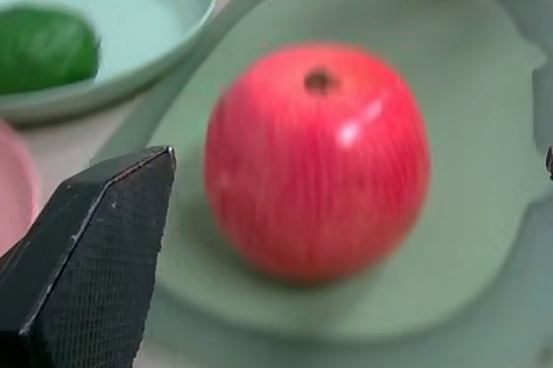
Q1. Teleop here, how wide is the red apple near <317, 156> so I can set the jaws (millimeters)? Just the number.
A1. 72

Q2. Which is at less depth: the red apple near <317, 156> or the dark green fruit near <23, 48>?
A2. red apple

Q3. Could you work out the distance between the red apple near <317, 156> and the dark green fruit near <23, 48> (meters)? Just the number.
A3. 0.173

